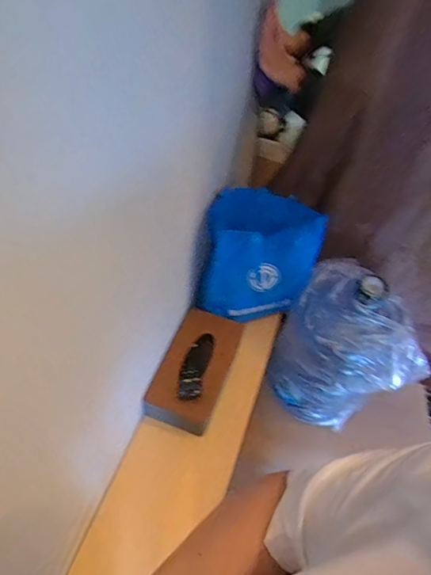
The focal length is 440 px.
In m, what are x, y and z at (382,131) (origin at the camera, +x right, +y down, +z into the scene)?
(0.301, -0.283, 0.798)

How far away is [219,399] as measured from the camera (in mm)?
916

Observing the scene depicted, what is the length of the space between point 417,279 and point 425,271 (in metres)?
0.038

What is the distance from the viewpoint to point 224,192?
88.7cm

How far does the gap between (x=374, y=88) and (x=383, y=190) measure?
1.295ft

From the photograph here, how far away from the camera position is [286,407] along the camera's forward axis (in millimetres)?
1119

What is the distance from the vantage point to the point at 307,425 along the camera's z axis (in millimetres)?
1127

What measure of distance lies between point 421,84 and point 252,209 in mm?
396

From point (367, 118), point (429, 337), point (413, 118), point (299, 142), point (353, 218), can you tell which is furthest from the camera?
point (429, 337)

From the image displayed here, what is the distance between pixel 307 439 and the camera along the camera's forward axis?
1118 millimetres

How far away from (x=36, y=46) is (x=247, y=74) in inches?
15.98

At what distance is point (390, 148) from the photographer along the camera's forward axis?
0.857 metres

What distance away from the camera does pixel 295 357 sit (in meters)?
0.962

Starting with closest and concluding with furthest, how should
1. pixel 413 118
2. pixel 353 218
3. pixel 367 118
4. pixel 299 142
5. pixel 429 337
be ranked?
pixel 413 118
pixel 367 118
pixel 299 142
pixel 353 218
pixel 429 337

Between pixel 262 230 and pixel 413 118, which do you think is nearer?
pixel 413 118

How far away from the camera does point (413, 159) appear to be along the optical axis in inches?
35.11

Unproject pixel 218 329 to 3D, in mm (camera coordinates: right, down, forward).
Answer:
(6, 91, 949)

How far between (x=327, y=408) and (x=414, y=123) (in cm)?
65.4

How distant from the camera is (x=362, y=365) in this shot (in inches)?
34.88

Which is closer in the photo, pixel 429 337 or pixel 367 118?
pixel 367 118

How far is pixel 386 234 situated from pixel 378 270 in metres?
0.126

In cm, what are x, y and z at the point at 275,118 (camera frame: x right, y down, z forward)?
(16.4, -46.5, 121.5)

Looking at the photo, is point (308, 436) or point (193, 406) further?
point (308, 436)
